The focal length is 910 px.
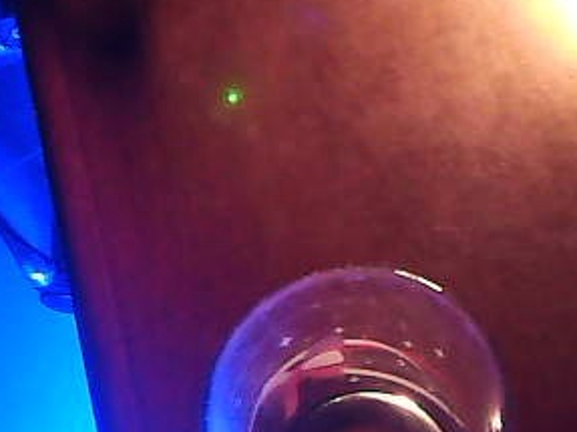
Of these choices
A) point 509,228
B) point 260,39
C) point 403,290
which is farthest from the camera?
point 260,39

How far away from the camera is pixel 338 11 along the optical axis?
1.326 feet

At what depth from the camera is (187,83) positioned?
0.394 meters

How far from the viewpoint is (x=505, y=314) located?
0.332 meters

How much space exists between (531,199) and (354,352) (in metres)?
0.113

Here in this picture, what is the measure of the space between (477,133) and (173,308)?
0.140 metres

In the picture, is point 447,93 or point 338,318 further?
point 447,93

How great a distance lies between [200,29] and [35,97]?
0.076 metres

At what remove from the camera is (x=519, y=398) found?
12.47 inches

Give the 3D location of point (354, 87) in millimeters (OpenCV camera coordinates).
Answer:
(28, -54, 385)

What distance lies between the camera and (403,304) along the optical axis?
0.821 feet

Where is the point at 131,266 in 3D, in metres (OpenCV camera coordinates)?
(-0.060, 0.019, 0.356)

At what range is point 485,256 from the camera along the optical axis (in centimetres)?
34.4

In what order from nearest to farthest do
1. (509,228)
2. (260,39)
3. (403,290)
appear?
(403,290) < (509,228) < (260,39)

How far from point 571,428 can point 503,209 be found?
89 mm

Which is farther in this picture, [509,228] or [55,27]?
[55,27]

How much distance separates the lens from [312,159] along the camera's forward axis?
0.370 metres

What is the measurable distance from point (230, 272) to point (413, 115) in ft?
0.328

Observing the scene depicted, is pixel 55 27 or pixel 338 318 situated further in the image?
pixel 55 27

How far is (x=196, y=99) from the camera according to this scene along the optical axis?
0.389 m

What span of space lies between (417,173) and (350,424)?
4.15 inches

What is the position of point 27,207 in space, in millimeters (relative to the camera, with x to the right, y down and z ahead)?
(-348, -10, 1266)

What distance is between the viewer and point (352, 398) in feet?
1.044
